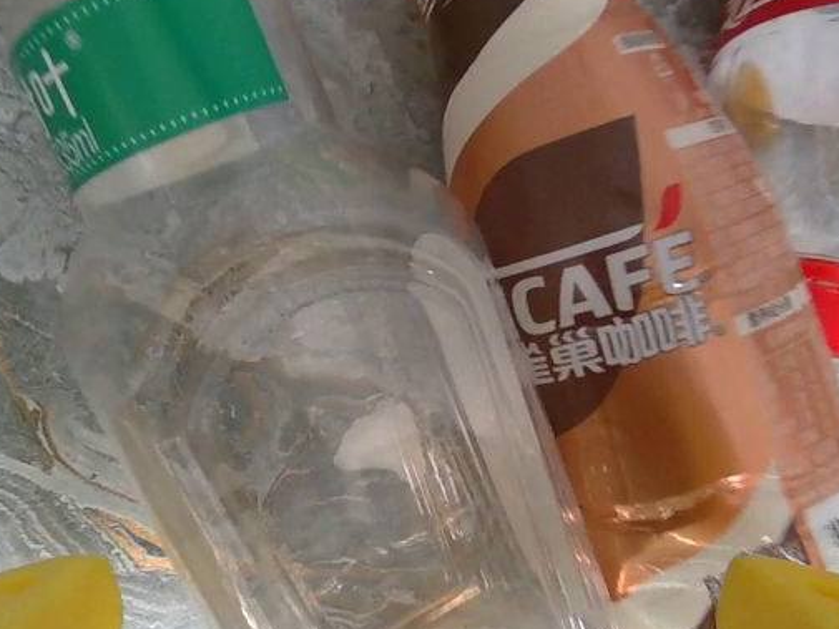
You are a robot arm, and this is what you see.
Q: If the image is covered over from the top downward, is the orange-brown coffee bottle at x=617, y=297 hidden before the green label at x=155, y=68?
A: no
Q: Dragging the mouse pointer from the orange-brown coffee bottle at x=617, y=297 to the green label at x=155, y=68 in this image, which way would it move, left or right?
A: left
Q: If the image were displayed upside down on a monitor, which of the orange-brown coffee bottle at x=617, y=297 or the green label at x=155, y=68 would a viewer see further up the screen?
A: the orange-brown coffee bottle
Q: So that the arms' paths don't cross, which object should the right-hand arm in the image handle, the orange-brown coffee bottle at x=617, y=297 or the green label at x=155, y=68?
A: the orange-brown coffee bottle
